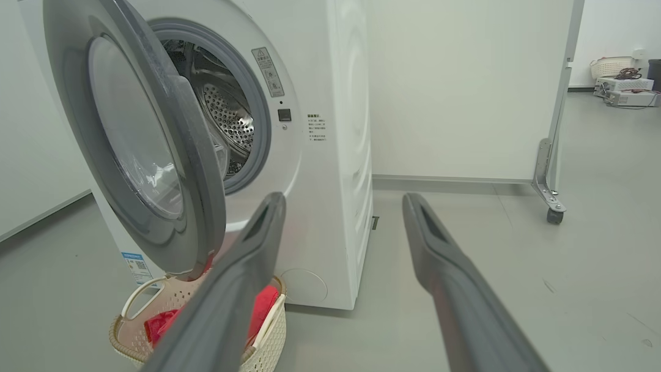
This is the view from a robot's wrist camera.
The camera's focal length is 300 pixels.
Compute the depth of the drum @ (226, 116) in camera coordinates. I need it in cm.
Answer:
57.8 centimeters.
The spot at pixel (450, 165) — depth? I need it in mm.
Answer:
1095 millimeters.
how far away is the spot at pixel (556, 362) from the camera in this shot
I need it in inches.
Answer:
19.0 inches.
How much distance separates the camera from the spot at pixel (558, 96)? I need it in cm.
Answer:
91.5 centimeters.
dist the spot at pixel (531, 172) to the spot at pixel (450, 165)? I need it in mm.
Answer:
263 millimeters.
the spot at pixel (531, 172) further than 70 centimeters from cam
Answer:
Yes.
